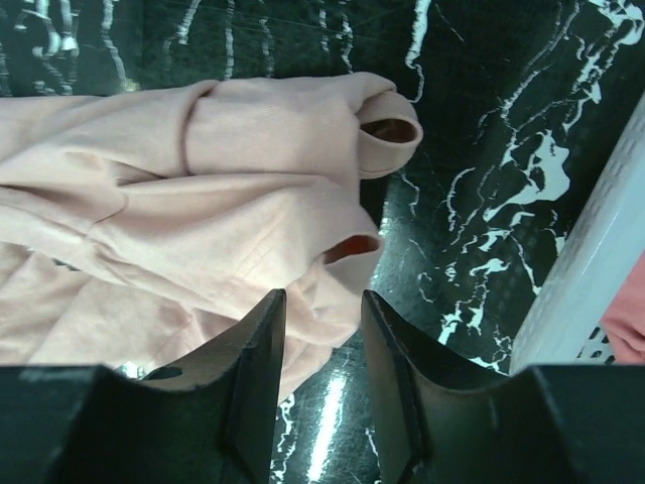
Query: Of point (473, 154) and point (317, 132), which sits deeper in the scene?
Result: point (473, 154)
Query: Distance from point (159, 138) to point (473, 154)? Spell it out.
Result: seven inches
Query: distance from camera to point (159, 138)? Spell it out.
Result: eight inches
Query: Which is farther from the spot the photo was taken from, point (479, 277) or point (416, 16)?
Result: point (479, 277)
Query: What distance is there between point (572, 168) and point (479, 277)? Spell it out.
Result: three inches
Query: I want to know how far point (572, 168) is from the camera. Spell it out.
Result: nine inches
